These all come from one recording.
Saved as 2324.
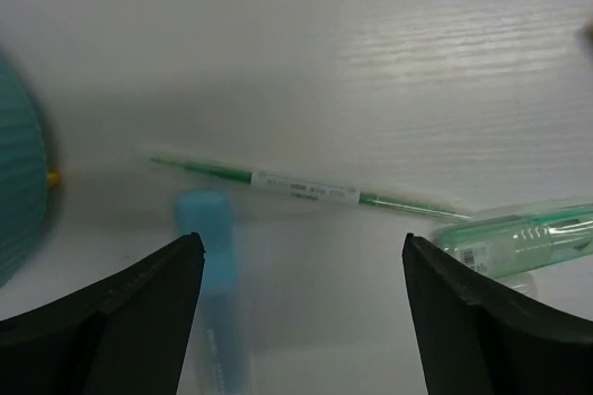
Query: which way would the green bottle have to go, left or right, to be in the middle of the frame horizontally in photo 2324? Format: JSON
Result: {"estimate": "left"}
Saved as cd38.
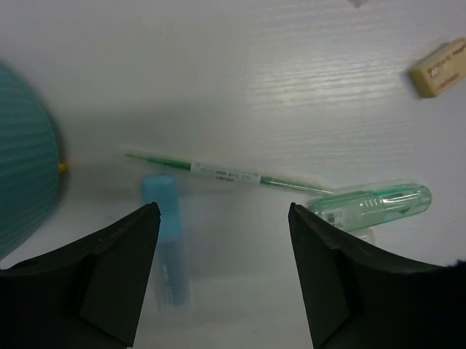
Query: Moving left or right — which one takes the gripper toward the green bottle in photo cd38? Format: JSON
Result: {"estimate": "right"}
